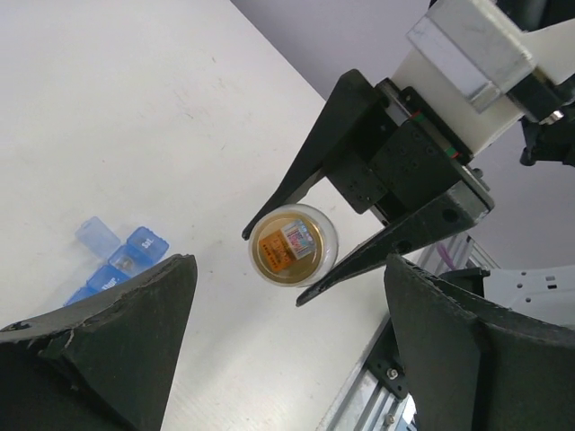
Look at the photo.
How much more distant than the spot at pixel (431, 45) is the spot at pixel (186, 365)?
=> 23.1 cm
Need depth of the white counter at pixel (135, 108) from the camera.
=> 48.4 cm
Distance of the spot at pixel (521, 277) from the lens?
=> 39.0 cm
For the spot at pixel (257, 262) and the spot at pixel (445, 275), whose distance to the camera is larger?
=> the spot at pixel (445, 275)
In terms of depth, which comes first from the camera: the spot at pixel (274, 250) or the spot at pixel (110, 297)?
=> the spot at pixel (110, 297)
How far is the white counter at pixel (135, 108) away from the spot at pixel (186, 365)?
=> 34.6 cm
